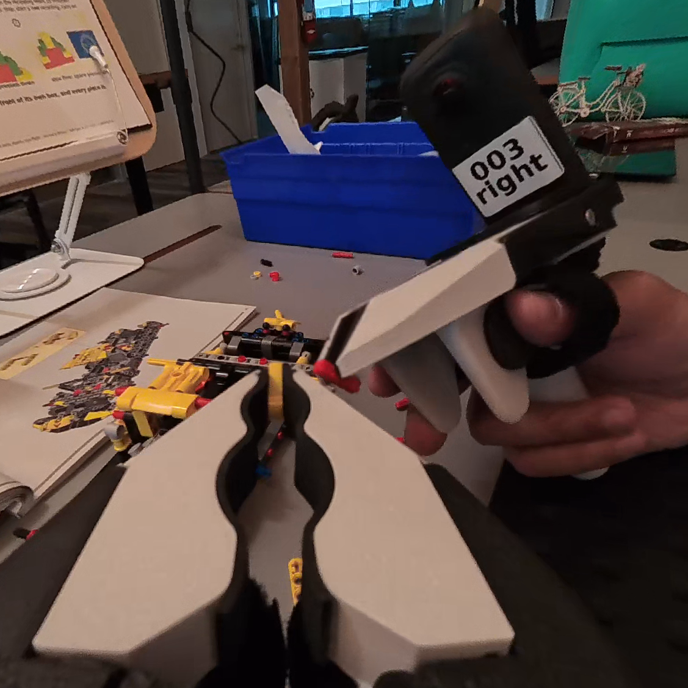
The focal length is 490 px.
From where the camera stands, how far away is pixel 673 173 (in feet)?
2.573

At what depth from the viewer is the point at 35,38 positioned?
0.465 metres

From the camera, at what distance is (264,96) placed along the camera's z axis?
0.530 m

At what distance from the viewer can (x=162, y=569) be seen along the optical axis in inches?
2.62

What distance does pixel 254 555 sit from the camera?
0.223 meters

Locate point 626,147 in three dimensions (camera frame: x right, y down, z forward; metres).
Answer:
(0.481, -0.328, 1.008)

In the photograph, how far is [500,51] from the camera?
0.225 m

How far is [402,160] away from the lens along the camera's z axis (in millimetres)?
511

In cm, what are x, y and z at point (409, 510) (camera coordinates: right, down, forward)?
(1.1, 3.0, 8.4)

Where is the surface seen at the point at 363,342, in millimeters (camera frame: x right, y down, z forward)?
(4, 1, 139)

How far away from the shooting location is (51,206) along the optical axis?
322.7 cm

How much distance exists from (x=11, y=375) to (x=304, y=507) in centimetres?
27.9

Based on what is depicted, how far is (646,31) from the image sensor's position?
46.21 inches
